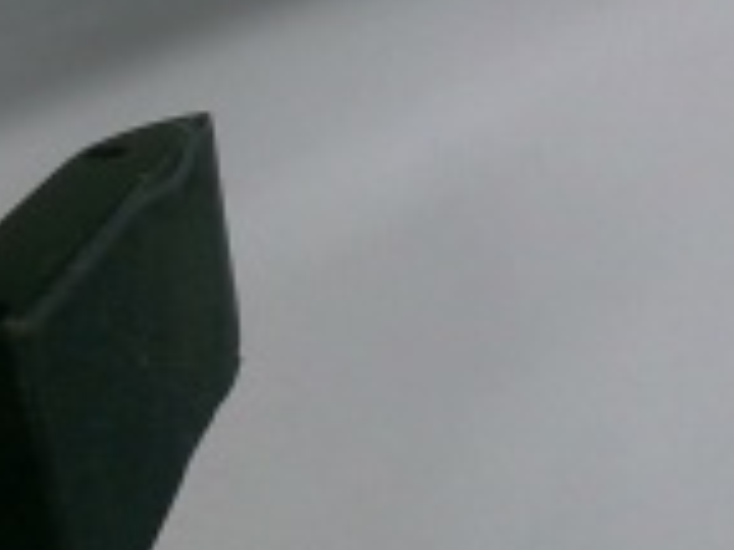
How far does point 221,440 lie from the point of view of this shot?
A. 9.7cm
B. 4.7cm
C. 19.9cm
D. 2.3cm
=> C
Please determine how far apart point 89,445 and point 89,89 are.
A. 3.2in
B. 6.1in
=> B
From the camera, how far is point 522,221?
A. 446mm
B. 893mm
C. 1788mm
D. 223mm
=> D
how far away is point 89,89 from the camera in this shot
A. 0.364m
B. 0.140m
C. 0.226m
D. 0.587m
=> C
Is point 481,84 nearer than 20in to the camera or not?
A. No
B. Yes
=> B
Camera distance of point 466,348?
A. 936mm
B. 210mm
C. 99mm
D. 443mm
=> B
